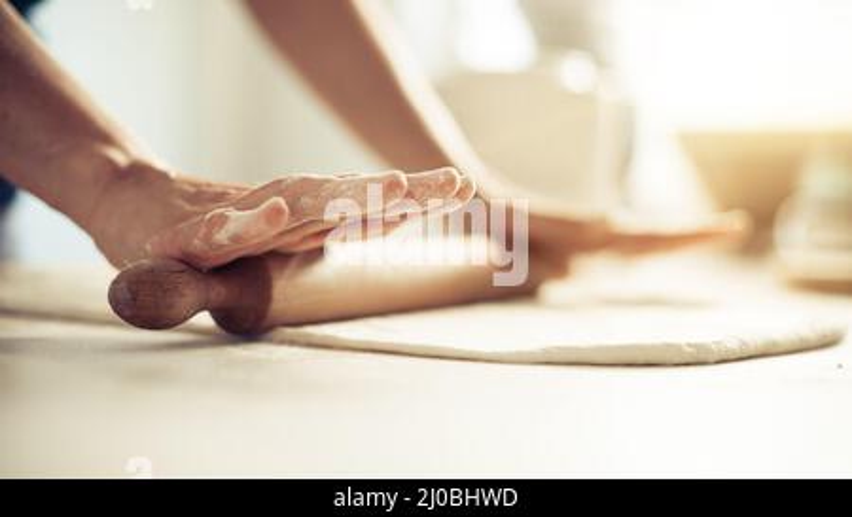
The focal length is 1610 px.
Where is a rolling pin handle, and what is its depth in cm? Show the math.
Pixel: (159, 294)
Opposite edges: (110, 296), (216, 290)
Span in pixels = sqrt((216 - 110)^2 + (296 - 290)^2) = 106 px
Real span ≈ 5.9 cm
Distance from the camera = focal length * real span / span in pixels = 1610 * 5.9 / 106 = 89.6 cm
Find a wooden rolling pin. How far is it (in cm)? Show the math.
Pixel: (288, 290)
Opposite edges: (110, 298), (531, 283)
Span in pixels = sqrt((531 - 110)^2 + (298 - 283)^2) = 421 px
Real span ≈ 25.5 cm
Distance from the camera = focal length * real span / span in pixels = 1610 * 25.5 / 421 = 97.5 cm
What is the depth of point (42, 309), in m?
1.09
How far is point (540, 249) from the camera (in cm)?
131.0
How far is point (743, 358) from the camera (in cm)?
96.1
